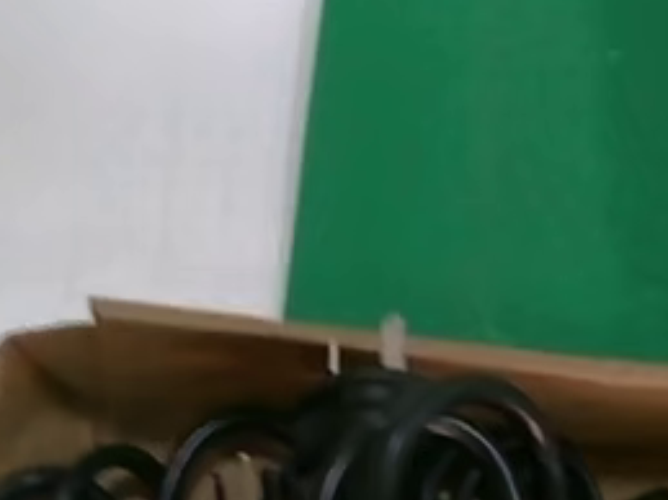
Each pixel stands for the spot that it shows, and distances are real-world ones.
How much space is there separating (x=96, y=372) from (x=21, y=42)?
5.24 inches

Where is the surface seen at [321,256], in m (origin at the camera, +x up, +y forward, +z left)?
(-0.003, 0.319, 0.004)

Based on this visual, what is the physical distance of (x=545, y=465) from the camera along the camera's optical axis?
8.47 inches

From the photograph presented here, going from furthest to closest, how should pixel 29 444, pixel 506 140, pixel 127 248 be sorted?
pixel 506 140 > pixel 127 248 > pixel 29 444

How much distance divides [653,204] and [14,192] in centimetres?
20.7

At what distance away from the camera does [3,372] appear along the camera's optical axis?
24.8 centimetres

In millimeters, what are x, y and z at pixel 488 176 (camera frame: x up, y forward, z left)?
(24, 342, -52)

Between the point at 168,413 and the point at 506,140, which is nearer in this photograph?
the point at 168,413

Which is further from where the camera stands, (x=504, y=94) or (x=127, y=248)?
(x=504, y=94)

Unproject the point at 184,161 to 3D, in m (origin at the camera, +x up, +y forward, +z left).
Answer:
(0.027, 0.331, 0.046)

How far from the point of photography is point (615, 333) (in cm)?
31.9

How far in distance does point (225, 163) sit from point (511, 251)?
3.77 inches

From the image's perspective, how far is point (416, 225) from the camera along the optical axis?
0.329 metres

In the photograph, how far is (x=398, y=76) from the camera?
0.355m

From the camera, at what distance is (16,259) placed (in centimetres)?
30.9

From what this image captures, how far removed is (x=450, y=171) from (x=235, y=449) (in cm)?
12.2

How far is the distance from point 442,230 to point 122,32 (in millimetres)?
124

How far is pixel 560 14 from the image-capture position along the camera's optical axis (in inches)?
14.92

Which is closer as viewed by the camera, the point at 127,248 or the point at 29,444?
the point at 29,444

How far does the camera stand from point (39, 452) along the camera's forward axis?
0.267 metres

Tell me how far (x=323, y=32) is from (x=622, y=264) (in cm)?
12.9

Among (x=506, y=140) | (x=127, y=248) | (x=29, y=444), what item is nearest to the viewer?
(x=29, y=444)

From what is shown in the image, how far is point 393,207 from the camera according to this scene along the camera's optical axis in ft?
1.085
